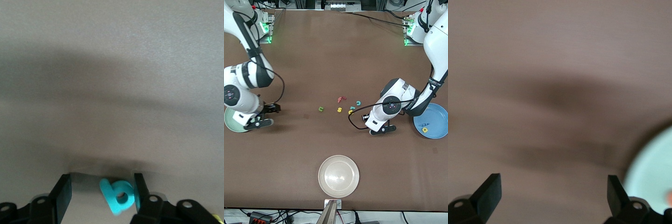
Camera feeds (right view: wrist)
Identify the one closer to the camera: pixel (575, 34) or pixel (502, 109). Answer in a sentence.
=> Of pixel (575, 34) and pixel (502, 109), the one in front from the camera's view is pixel (575, 34).
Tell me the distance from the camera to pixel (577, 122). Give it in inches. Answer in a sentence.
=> From the look of it, pixel (577, 122) is 8.5 inches from the camera.
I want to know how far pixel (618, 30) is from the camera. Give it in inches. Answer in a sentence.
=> The camera sees pixel (618, 30) at a depth of 7.3 inches.
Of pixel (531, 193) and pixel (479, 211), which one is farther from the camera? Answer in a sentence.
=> Of pixel (479, 211) and pixel (531, 193), the camera is farther from pixel (531, 193).
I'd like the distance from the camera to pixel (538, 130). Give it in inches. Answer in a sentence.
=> Seen from the camera, pixel (538, 130) lies at a depth of 8.8 inches.
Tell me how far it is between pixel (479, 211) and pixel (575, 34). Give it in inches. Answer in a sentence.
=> The segment joining pixel (479, 211) and pixel (575, 34) has a length of 7.0 inches.
